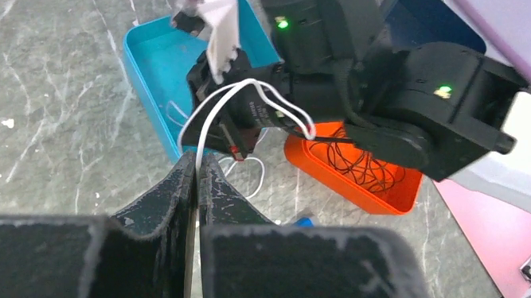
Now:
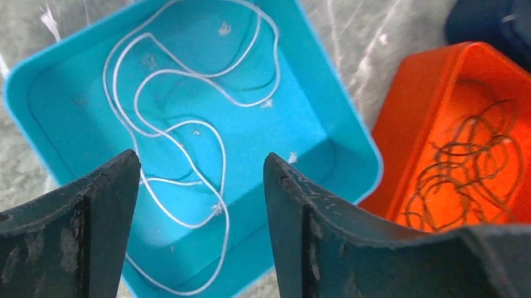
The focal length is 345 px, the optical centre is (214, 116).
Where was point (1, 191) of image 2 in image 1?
[102, 99]
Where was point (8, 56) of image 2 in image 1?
[115, 36]
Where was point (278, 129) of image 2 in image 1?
hidden
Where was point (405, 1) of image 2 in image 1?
hidden
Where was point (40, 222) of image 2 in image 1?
on the gripper
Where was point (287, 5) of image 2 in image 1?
[253, 23]
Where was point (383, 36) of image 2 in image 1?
hidden
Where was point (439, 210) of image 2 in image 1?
[347, 154]
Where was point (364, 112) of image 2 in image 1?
hidden
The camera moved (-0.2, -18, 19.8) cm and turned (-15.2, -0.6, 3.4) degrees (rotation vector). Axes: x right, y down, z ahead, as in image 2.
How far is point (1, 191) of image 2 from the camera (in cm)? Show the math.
Same point in image 1: (102, 99)
Lens distortion: small
With the camera's turn undone = (102, 99) rotated by (15.2, 0.6, -3.4) degrees = (97, 11)
Disparity in y = 11 - 191 = -180 px
Pixels from centre = 11 - 116 = -105 px
Depth = (focal length · move down - pixels from centre · move ahead) / disparity = (345 · (-18) - (-105) · 19.8) / (-180) = (-6210 - (-2079)) / (-180) = -4131 / (-180) = 22.9 cm
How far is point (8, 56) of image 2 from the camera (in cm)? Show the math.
Same point in image 1: (115, 36)
Lens distortion: small
With the camera's turn undone = (115, 36) rotated by (15.2, 0.6, -3.4) degrees = (101, -62)
Disparity in y = -62 - 56 = -118 px
Pixels from centre = -62 - 116 = -178 px
Depth = (focal length · move down - pixels from centre · move ahead) / disparity = (345 · (-18) - (-178) · 19.8) / (-118) = (-6210 - (-3524.4)) / (-118) = -2685.6 / (-118) = 22.8 cm
